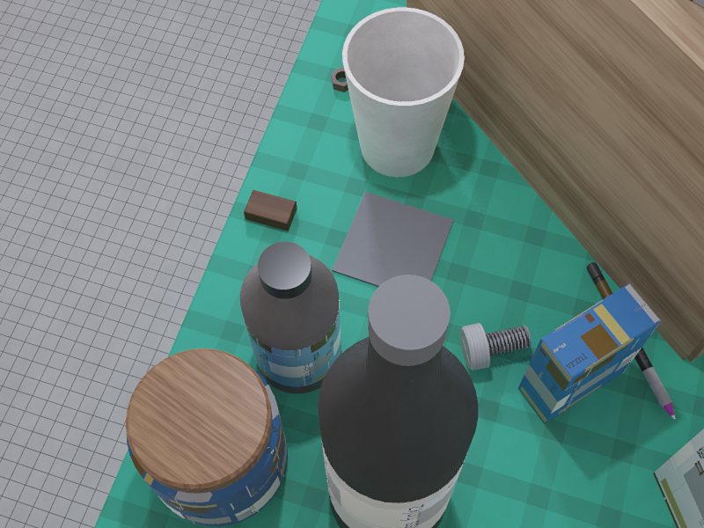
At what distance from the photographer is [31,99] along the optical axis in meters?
1.891

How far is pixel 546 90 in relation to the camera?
0.632 m

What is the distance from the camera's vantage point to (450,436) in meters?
0.433

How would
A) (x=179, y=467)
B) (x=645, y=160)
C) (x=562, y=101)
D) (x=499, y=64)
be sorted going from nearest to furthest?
(x=179, y=467)
(x=645, y=160)
(x=562, y=101)
(x=499, y=64)

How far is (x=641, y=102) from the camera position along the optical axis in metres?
0.548

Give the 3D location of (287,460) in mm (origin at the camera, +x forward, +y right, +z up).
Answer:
(629, -42, -128)

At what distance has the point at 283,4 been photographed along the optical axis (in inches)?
78.29

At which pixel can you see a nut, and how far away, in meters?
(337, 84), 0.757 meters

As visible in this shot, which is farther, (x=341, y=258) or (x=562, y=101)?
(x=341, y=258)

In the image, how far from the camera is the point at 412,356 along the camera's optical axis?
35.6 centimetres

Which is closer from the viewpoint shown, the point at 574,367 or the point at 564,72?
the point at 574,367

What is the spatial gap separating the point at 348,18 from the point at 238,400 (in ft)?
1.233

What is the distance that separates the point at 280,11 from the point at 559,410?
150.8 centimetres

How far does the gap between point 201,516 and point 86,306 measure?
1.179 meters

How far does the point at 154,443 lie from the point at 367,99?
10.15 inches

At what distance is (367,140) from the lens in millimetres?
693

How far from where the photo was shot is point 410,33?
0.676 metres

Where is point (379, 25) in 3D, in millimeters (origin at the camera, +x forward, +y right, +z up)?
(666, 19, 164)

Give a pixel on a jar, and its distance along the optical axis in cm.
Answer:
(207,436), 54.3 cm
